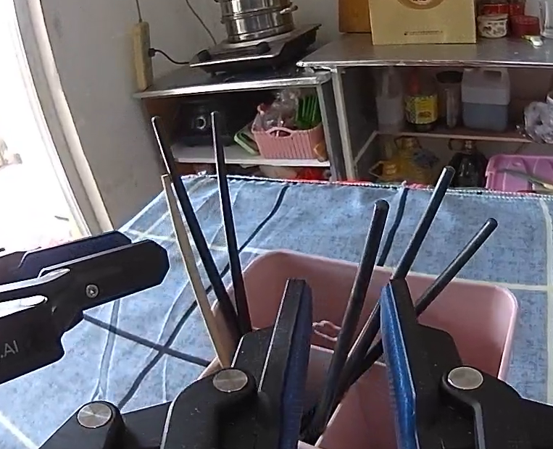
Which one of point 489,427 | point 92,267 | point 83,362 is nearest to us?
point 489,427

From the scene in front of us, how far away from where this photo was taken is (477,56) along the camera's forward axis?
3.254ft

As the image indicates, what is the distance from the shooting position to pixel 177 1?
153.3cm

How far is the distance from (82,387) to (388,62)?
99.7 cm

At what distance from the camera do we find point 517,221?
42.6 cm

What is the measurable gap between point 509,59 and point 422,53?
0.802ft

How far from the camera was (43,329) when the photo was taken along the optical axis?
0.352 ft

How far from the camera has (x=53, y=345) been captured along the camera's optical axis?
0.108m

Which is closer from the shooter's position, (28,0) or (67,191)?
(28,0)

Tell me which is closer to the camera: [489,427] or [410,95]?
[489,427]

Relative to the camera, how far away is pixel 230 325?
9.36 inches

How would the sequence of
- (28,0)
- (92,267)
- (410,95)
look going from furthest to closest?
(410,95) → (28,0) → (92,267)

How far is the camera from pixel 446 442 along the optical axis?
0.220 ft

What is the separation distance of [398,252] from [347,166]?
90.6cm

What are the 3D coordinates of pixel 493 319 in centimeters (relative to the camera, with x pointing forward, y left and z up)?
(19.8, -10.5, -4.9)

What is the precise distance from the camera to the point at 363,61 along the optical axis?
1.084 metres

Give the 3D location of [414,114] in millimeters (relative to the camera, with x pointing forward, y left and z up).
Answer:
(1415, -461, 367)

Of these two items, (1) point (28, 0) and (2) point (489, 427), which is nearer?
(2) point (489, 427)

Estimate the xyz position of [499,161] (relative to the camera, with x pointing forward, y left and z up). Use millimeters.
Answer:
(1278, -700, 192)

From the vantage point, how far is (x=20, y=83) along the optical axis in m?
1.251

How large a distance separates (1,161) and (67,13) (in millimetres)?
3039

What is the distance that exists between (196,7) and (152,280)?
172.8 centimetres

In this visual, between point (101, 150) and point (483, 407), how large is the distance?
1506 mm
